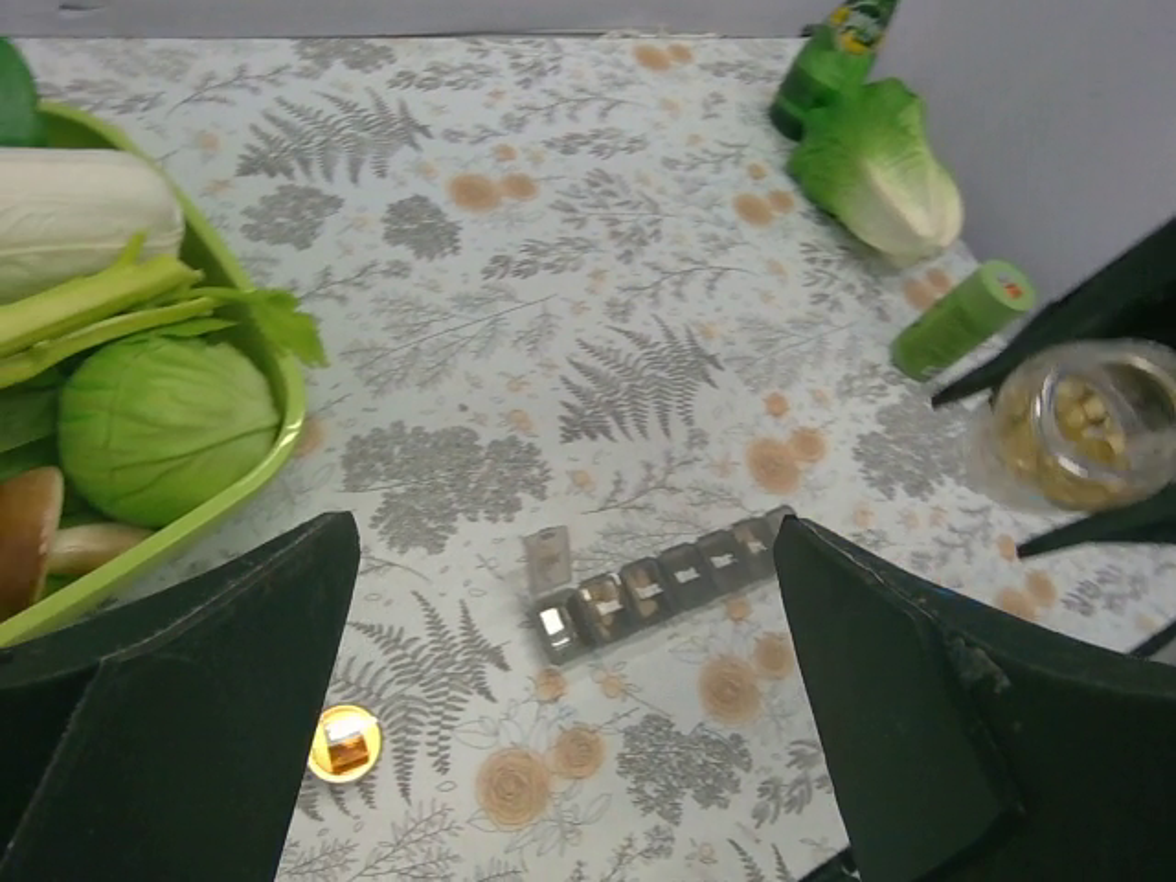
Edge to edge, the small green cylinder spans 2 inches.
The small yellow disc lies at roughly 14 inches from the camera.
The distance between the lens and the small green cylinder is 22 inches.
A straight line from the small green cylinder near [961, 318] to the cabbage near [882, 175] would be 6 inches long.
